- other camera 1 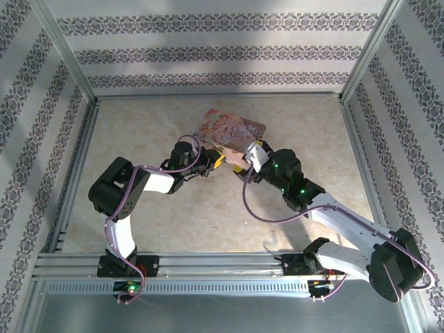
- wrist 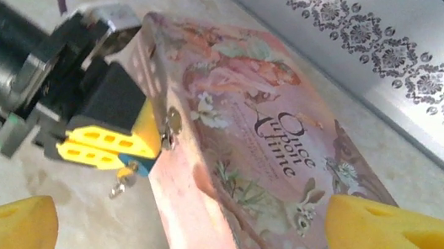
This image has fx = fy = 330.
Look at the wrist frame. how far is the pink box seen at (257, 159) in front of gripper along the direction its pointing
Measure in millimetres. 133
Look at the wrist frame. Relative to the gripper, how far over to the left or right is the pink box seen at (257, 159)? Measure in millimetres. right: 51
